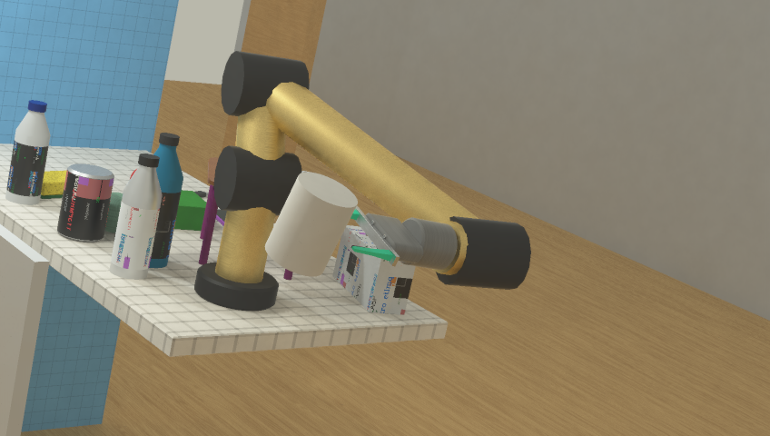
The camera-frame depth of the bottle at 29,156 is 7.5 ft.
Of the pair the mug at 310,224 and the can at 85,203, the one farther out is the can.
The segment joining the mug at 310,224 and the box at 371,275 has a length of 1.5 ft.
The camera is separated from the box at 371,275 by 7.1 ft.
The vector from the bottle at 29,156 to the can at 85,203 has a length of 0.6 ft.
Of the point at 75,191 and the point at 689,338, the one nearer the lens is the point at 75,191.
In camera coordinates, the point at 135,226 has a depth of 6.7 ft.
